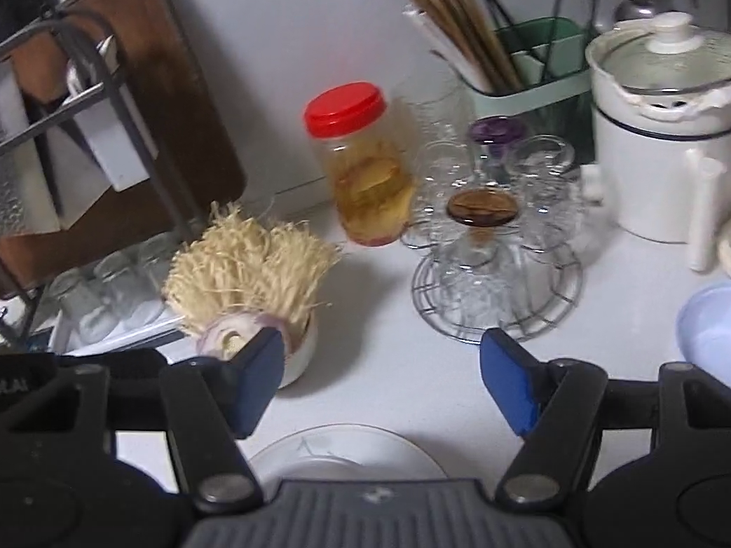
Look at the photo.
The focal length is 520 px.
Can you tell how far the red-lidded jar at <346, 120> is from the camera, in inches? About 21.0 in.
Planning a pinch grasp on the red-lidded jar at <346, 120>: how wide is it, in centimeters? About 8.7 cm, judging by the image.
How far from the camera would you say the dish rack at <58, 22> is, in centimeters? I'd estimate 35.9 cm.
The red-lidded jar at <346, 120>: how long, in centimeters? My estimate is 18.9 cm.
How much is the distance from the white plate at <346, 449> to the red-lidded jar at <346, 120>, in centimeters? Looks like 32.4 cm.
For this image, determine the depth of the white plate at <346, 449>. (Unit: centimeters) Depth: 35.8 cm.
